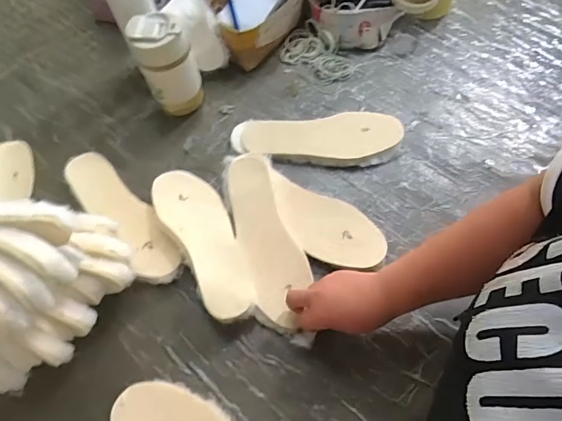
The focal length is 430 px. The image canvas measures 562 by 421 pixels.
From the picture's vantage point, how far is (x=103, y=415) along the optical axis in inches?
20.86

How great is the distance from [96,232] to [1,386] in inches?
7.68

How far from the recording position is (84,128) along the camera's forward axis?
0.734 meters

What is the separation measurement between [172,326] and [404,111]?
492 mm

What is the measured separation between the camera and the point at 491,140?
66.6 cm

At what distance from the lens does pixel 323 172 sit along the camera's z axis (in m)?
0.674

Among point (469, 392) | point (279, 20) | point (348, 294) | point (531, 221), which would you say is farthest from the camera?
point (279, 20)

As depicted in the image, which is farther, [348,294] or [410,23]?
[410,23]

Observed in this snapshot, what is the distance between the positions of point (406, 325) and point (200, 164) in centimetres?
39.3

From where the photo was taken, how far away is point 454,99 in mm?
706

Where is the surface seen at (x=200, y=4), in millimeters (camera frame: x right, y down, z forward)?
(-129, -332, 696)

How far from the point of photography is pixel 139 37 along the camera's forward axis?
619 mm

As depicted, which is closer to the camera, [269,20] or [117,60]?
[269,20]

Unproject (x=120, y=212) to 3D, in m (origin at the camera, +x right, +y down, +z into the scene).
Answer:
(-0.256, 0.003, 0.698)

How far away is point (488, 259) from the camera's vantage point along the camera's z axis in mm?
438

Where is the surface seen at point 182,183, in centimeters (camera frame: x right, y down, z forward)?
(-14.8, -4.0, 65.4)

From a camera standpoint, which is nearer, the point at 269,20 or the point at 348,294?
the point at 348,294

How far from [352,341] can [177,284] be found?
0.815 ft

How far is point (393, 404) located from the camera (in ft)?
1.665

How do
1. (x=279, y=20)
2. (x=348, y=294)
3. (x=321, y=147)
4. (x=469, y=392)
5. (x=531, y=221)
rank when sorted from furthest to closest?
1. (x=279, y=20)
2. (x=321, y=147)
3. (x=348, y=294)
4. (x=531, y=221)
5. (x=469, y=392)

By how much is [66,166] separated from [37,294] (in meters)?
0.326

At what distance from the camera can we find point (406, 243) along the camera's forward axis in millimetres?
606

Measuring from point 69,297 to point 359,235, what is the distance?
373 millimetres
